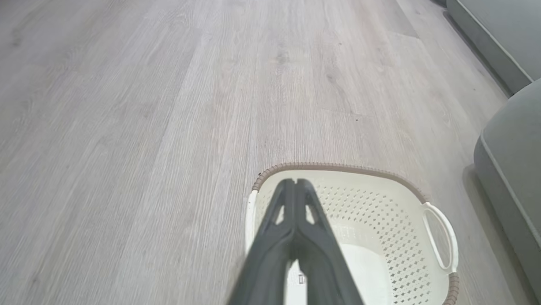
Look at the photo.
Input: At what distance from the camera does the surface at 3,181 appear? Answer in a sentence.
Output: Its depth is about 54.1 cm.
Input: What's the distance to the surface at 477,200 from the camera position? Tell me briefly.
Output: Around 65.8 cm.
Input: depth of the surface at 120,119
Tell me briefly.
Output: About 66.7 cm from the camera.
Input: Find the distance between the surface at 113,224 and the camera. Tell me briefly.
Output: Maybe 51.7 cm.
